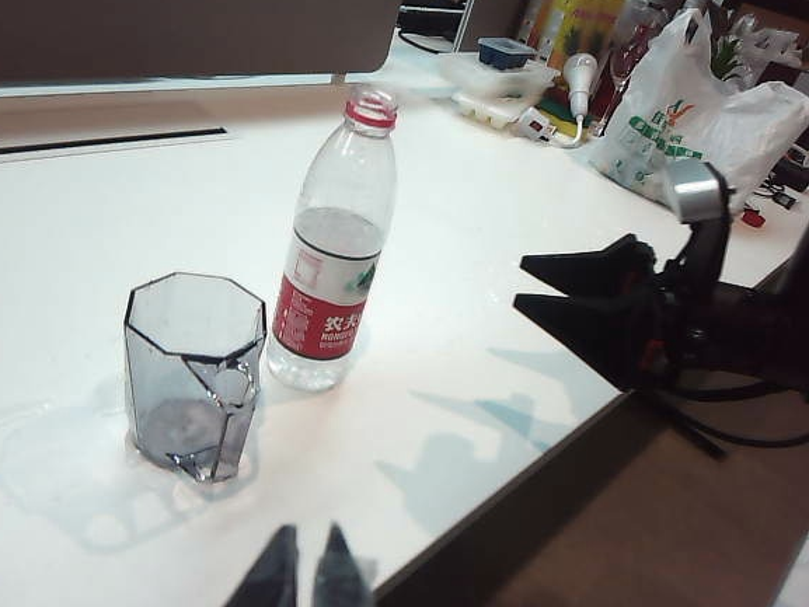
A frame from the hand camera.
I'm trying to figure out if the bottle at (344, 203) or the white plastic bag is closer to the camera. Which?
The bottle.

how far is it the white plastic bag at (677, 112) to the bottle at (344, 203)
About 80.9 centimeters.

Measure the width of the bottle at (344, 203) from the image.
About 6.1 centimeters.

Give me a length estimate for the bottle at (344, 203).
About 22.4 centimeters.

